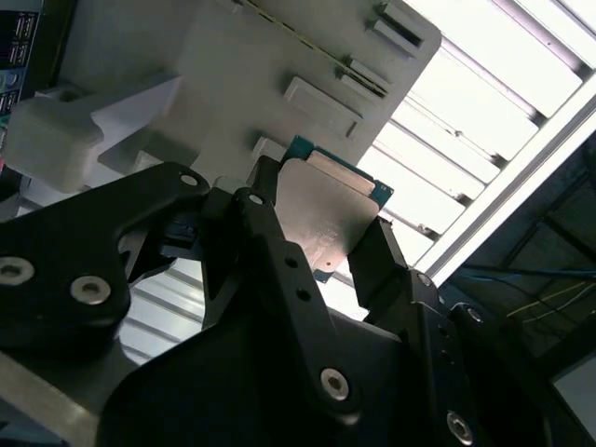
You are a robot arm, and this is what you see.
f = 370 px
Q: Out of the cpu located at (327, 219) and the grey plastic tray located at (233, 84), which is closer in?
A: cpu
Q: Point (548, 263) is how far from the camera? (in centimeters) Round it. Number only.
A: 129
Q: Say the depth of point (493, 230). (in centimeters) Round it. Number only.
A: 32
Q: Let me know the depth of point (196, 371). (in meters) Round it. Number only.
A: 0.06
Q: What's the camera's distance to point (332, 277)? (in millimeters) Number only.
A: 344
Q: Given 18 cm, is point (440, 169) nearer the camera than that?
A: no
